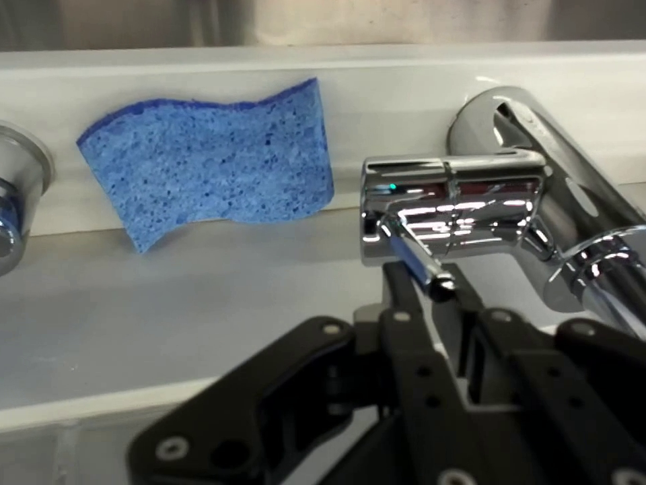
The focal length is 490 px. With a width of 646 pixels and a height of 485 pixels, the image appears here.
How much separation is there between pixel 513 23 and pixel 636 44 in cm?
7.4

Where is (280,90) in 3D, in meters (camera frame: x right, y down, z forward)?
(-0.020, -0.071, 0.233)

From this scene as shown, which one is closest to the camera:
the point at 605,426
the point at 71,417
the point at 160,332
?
the point at 605,426

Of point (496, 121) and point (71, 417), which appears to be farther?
point (496, 121)

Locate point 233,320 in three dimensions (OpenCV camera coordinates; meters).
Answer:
(-0.043, 0.037, 0.237)

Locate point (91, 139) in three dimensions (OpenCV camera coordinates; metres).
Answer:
(-0.097, -0.043, 0.210)

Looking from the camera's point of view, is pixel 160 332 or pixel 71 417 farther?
pixel 160 332

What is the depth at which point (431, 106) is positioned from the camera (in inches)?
10.17

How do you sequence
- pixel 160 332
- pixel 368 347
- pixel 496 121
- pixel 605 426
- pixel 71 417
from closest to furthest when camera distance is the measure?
pixel 605 426 < pixel 368 347 < pixel 71 417 < pixel 160 332 < pixel 496 121

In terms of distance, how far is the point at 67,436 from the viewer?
200mm

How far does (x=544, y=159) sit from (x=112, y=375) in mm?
208

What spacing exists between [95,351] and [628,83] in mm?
309

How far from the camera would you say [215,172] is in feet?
0.78

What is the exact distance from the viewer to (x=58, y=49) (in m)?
0.24

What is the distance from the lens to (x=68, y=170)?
239 millimetres

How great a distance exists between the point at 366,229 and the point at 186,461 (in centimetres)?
13.6

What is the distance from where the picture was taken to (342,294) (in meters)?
0.25

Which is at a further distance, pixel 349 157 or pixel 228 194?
pixel 349 157

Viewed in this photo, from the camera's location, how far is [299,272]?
10.21 inches

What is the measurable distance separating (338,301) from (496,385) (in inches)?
5.61

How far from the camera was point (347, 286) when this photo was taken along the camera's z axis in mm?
255

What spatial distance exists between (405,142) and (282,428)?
0.20m

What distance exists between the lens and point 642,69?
269 mm
